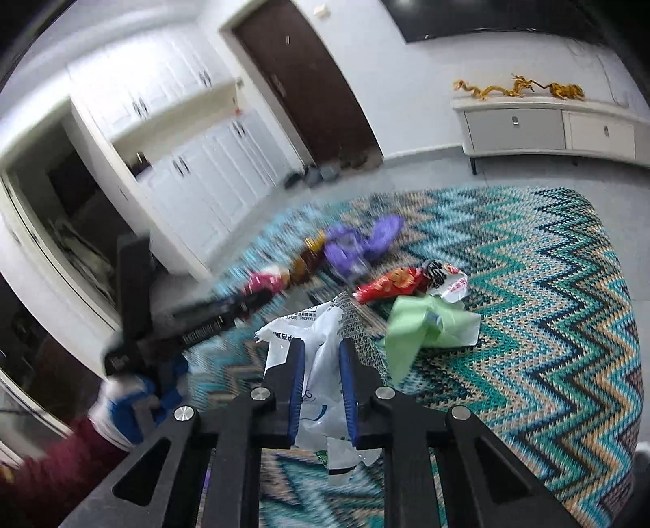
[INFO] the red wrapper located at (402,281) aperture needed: 0.9 inches
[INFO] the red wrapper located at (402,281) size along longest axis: 2.6 inches
